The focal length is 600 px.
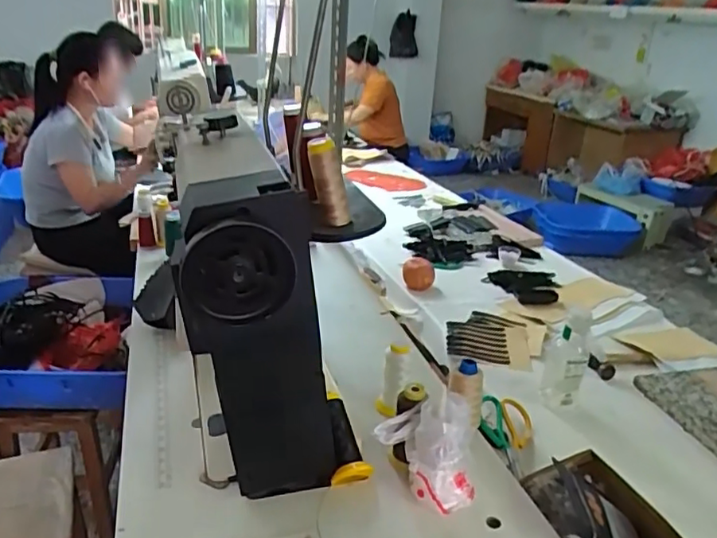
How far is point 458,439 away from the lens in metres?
0.790

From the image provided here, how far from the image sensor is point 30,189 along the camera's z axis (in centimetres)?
199.0

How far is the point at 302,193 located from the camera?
70.7cm

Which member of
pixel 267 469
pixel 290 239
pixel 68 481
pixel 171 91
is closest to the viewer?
pixel 290 239

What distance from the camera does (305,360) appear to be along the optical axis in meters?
0.705

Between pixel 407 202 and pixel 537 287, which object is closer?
pixel 537 287

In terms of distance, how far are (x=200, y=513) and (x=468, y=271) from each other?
1245 millimetres

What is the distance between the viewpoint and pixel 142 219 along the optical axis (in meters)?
1.638

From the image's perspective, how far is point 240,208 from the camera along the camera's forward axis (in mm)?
610

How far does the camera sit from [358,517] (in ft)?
2.590

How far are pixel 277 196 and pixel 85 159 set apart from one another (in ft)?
5.173

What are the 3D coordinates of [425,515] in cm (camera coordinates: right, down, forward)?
(8.8, 32.7, 79.9)

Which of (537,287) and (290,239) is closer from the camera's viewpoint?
(290,239)

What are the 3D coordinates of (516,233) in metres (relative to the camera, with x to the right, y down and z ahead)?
(0.568, -0.128, 2.187)

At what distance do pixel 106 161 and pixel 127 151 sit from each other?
38.0 cm

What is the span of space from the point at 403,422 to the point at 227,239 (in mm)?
383

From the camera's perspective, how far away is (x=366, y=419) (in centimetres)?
99.4

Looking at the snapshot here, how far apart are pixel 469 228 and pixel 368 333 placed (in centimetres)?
106.6

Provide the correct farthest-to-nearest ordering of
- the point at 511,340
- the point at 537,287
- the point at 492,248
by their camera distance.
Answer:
the point at 492,248, the point at 537,287, the point at 511,340

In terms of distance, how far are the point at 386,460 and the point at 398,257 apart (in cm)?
118.7

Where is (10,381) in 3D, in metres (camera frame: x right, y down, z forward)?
(-0.792, 0.257, 1.335)

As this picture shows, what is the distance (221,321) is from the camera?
61.8 centimetres

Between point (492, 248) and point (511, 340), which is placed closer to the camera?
point (511, 340)
